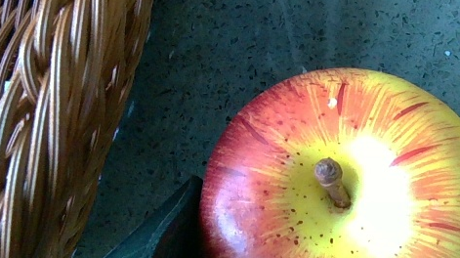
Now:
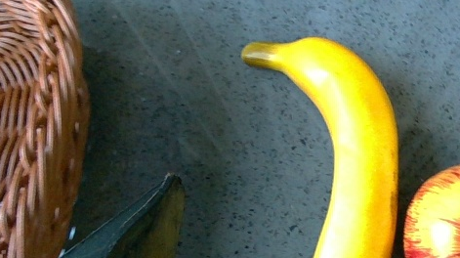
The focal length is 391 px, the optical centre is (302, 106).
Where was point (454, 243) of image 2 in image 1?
out of view
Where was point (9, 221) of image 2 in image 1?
[37, 67]
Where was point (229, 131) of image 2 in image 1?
out of view
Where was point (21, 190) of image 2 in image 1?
[60, 14]
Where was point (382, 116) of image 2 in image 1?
out of view
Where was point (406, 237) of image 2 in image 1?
out of view
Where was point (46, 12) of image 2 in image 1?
out of view
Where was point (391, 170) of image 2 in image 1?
out of view
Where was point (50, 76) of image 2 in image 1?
out of view
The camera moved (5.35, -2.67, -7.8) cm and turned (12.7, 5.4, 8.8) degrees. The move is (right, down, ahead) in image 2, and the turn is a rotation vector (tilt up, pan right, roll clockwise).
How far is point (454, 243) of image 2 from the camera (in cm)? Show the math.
In image 1: out of view, so can't triangulate
Depth by eye: about 15.3 cm
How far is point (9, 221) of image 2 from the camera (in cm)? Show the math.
In image 1: (37, 67)
Lens distortion: too large to triangulate
Depth by eye: about 15.1 cm
